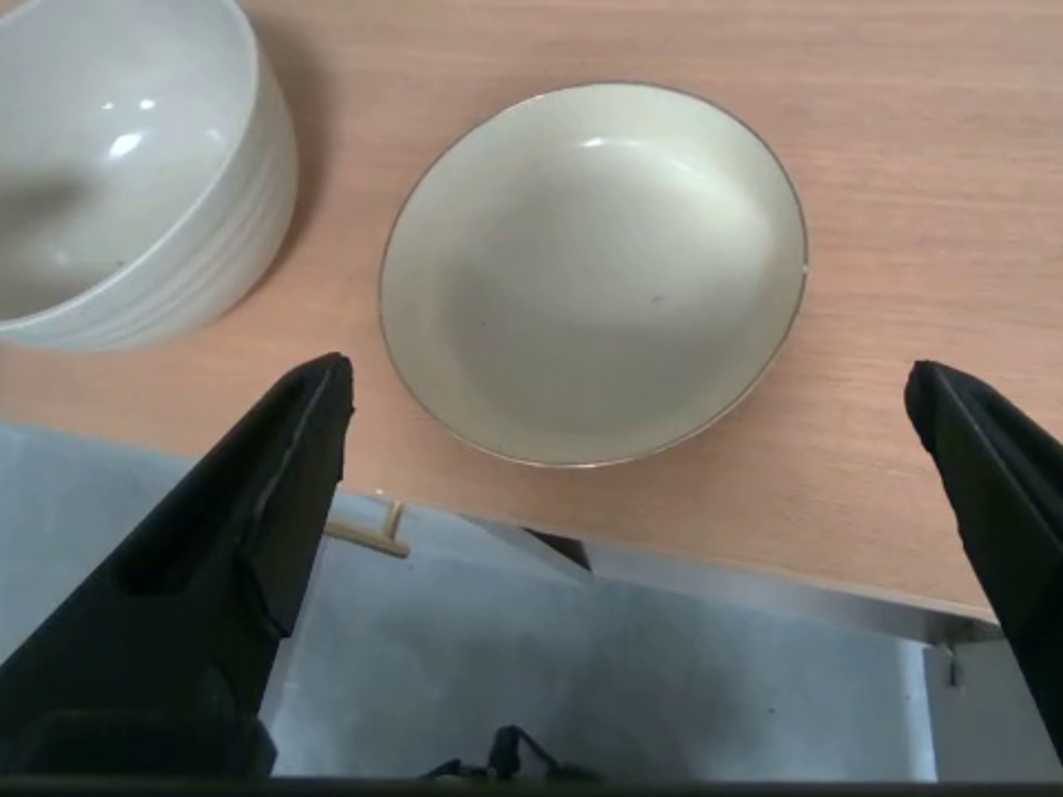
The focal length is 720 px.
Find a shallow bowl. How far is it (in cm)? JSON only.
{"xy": [596, 264], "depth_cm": 25.4}
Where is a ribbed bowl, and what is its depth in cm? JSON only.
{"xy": [87, 164], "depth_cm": 28.8}
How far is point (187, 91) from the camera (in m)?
0.29
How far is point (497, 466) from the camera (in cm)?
23.4
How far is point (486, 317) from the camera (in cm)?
25.4
